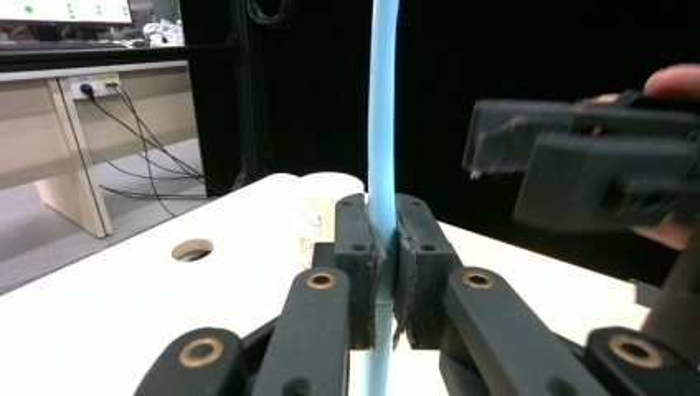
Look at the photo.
When pixel 18,169 and pixel 124,86 are compared by distance to the camera, the closer is pixel 18,169.
The direct distance between pixel 421,109 and pixel 494,122 works out to 0.94 m.
From the lens, pixel 494,122 is about 0.11 m away.
The camera is separated from pixel 421,109 by 1.01 m.
